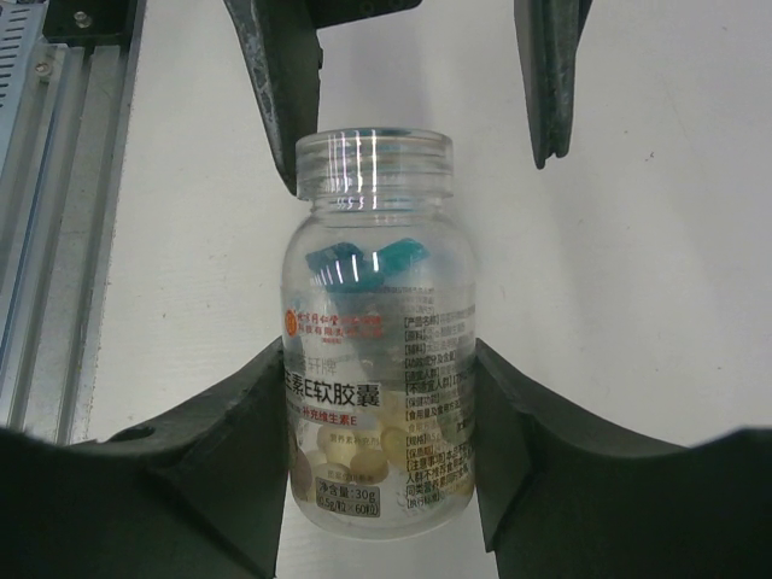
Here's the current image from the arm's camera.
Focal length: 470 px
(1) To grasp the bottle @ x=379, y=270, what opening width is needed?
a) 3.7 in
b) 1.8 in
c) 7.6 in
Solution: b
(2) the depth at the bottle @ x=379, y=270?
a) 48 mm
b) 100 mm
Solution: b
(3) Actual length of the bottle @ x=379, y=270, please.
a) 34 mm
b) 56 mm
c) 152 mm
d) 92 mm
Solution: d
